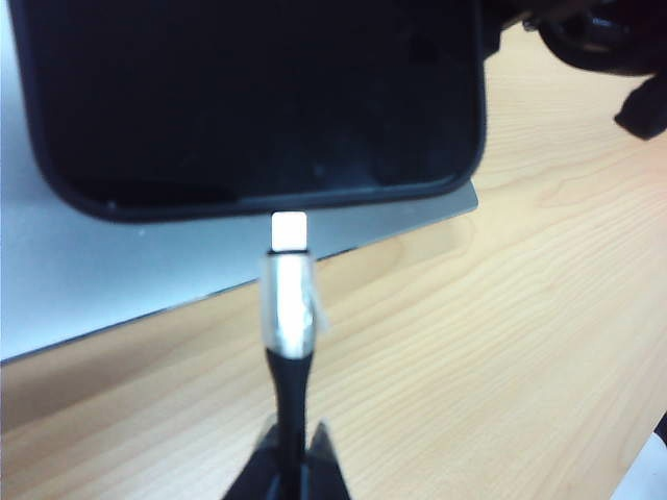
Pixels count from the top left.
> Estimate the distance from the camera to the phone at (250, 94). (Unit: inches) Roughly is fine.
3 inches or so.
> Can you see whether the spot at (447, 19) or the spot at (612, 405) is farther from the camera?
I'd go with the spot at (612, 405).
> Say the depth of the spot at (147, 119). (Unit: inches) Roughly is fine.
I'd estimate 3 inches.
> Quick sanity check: the spot at (293, 139) more than 1 inch out from the camera?
yes
> Between the spot at (39, 320) and the spot at (74, 116), what's the distance, in inches? Roughly is fine.
~3 inches
